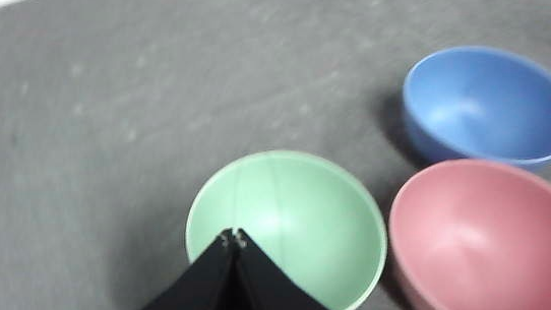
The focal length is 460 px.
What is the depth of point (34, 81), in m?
0.589
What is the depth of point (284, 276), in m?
0.101
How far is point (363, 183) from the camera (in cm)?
47.0
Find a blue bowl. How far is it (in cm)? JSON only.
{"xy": [477, 102], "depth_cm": 49.4}
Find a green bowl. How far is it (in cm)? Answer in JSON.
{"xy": [305, 210], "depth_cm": 42.0}
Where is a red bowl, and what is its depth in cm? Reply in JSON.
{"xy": [471, 219], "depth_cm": 41.9}
